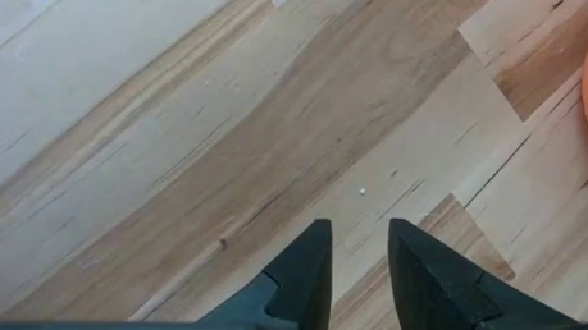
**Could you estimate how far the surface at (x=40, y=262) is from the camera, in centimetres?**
12.9 cm.

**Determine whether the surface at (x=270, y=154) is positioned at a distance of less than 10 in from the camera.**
Yes.

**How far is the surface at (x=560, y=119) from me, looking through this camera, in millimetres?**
153 mm.

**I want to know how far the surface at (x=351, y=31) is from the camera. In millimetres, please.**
141 mm.

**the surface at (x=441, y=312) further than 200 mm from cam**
No.

